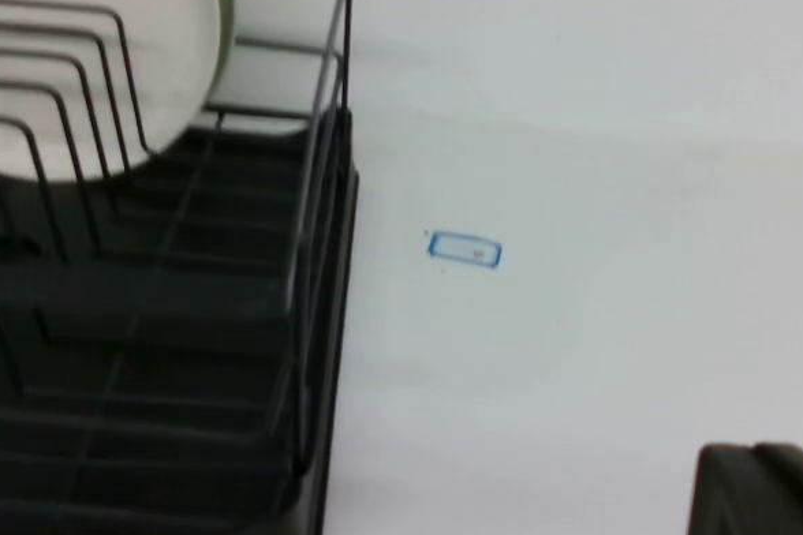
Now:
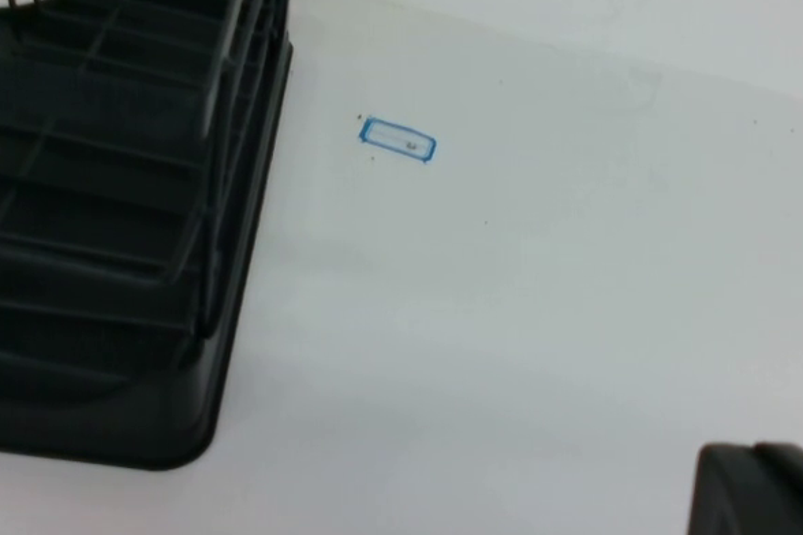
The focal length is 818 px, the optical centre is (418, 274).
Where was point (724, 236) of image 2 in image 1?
[801, 305]
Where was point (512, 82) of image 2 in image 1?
[569, 176]
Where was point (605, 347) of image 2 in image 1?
[690, 435]
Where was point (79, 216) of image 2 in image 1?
[182, 366]
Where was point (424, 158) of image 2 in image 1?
[491, 265]
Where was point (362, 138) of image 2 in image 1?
[431, 252]
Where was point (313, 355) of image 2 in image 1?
[403, 474]
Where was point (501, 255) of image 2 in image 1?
[576, 352]
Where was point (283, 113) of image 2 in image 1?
[355, 238]
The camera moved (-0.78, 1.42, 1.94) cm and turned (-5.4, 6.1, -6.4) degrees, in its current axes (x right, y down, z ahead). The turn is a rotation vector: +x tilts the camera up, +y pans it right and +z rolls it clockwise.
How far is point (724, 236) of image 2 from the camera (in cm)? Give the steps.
Same point in image 1: (801, 305)
Lens distortion: small
Without the rotation = (801, 305) rotated by (5.4, -6.1, 6.4) degrees = (698, 264)
Parallax in y = 264 - 236 = 28 px
Pixels from centre = 264 - 274 = -10 px
Depth = (focal length * move down - pixels from centre * move ahead) / parallax = (818 * 1.42 - (-10) * 1.94) / 28 = (1161.56 - (-19.4)) / 28 = 1180.96 / 28 = 42.2 cm
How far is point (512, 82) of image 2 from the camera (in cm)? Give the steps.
Same point in image 1: (569, 176)
Lens distortion: small
Without the rotation = (569, 176) rotated by (5.4, -6.1, 6.4) degrees = (496, 112)
Parallax in y = 112 - 82 = 30 px
Pixels from centre = 112 - 274 = -162 px
Depth = (focal length * move down - pixels from centre * move ahead) / parallax = (818 * 1.42 - (-162) * 1.94) / 30 = (1161.56 - (-314.28)) / 30 = 1475.84 / 30 = 49.2 cm
